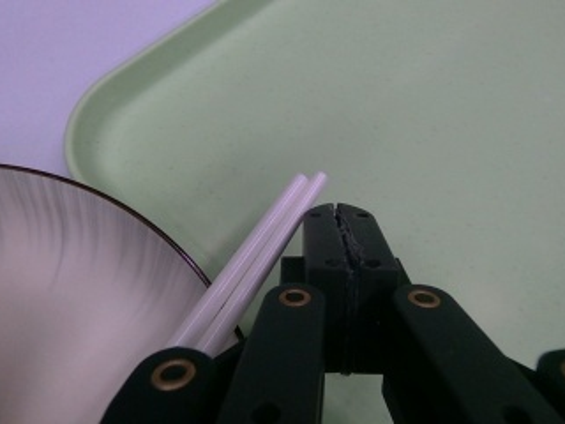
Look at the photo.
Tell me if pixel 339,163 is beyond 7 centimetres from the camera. yes
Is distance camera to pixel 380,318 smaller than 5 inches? yes
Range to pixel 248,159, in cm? Pixel 248,159 appears at a camera distance of 14.3 centimetres.
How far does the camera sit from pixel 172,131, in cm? The estimated depth of pixel 172,131 from the camera is 14.8 centimetres.
